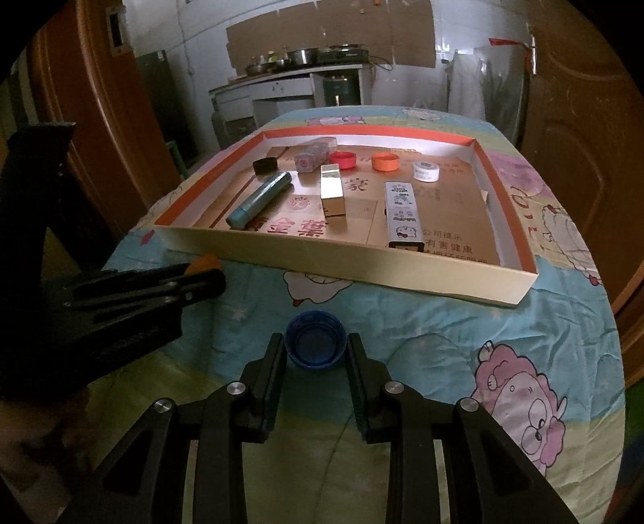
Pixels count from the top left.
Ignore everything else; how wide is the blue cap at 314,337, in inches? 1.1 in, roughly.
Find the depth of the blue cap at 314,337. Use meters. Its depth is about 0.118 m.
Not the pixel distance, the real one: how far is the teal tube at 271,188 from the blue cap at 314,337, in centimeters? My estimate is 16.0 cm.
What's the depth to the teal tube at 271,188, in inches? I'd say 8.8 in.
